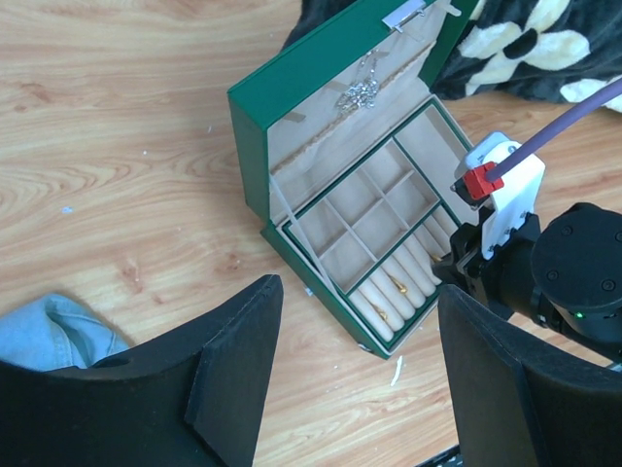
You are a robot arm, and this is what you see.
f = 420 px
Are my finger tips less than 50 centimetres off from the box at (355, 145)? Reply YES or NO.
YES.
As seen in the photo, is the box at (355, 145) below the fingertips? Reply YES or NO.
NO.
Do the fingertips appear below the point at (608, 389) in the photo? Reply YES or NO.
NO.
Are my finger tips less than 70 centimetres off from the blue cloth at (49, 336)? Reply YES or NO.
YES.
